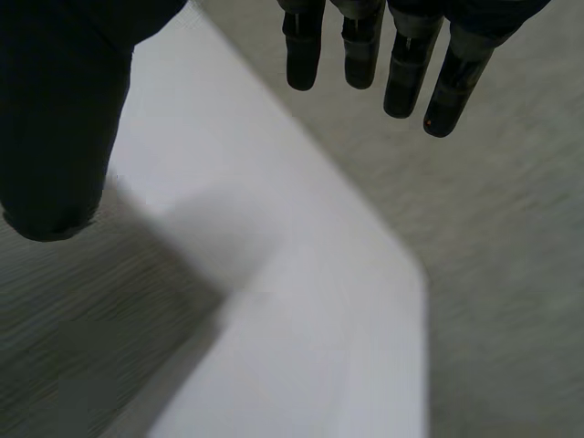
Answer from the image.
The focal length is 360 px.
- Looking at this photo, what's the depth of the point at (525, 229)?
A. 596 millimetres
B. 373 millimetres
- A. 596 millimetres
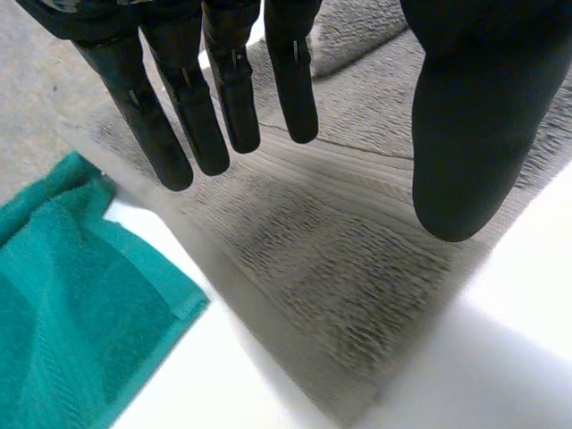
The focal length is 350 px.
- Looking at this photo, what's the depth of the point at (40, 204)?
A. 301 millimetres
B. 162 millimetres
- A. 301 millimetres
